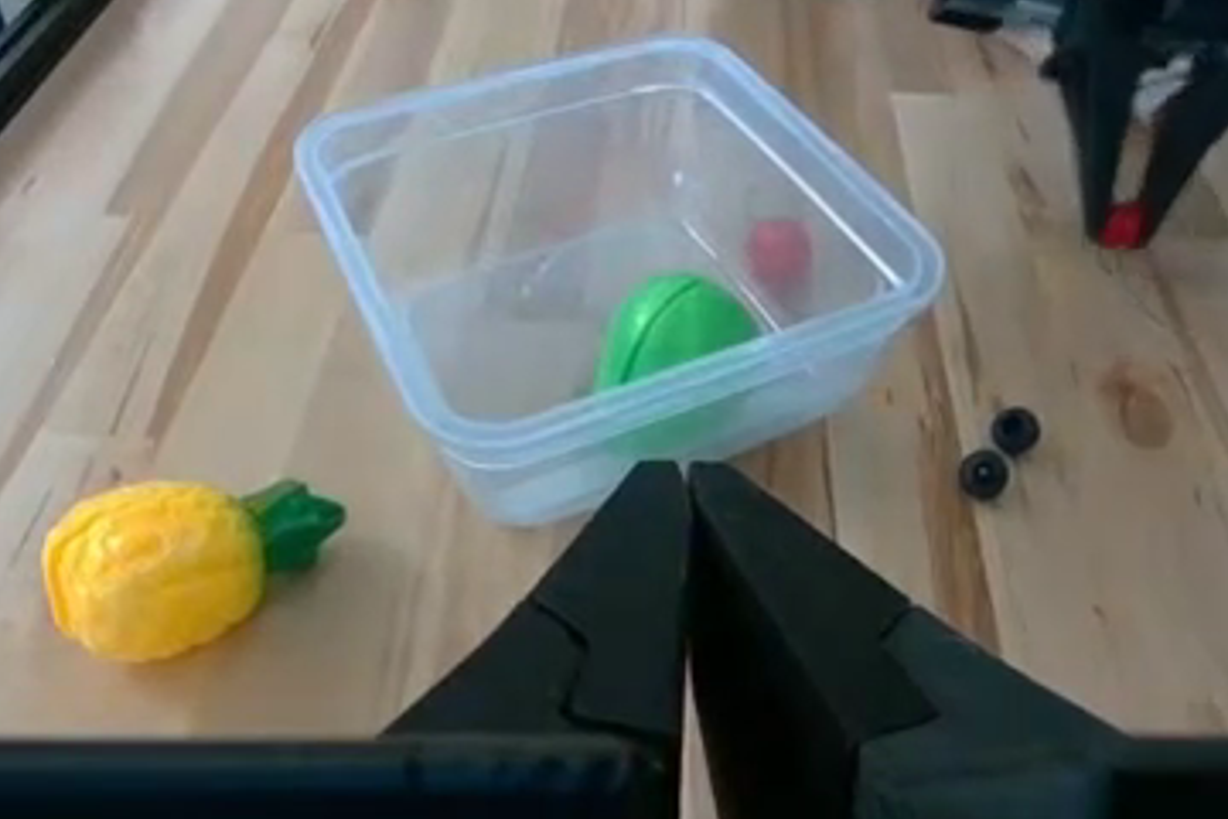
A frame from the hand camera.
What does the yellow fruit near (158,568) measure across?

45 mm

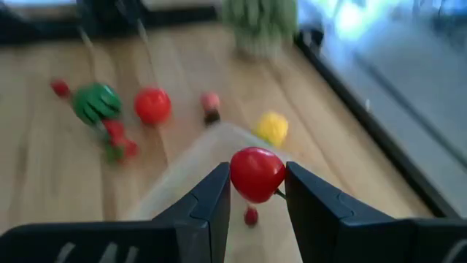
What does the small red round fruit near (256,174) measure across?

24 mm

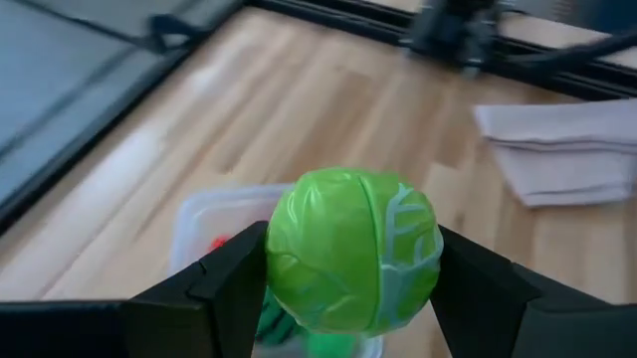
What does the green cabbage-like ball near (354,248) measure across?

48 mm

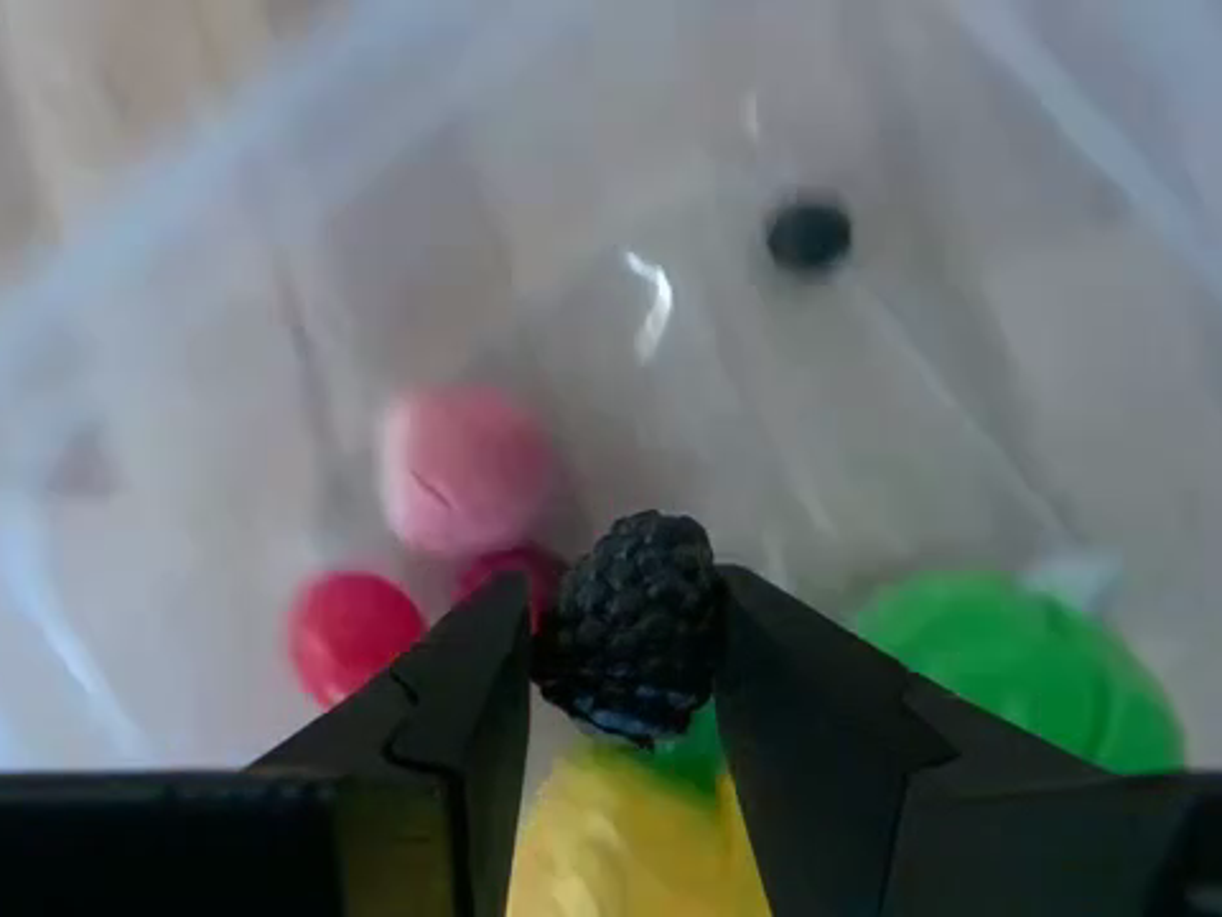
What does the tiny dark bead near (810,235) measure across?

17 mm

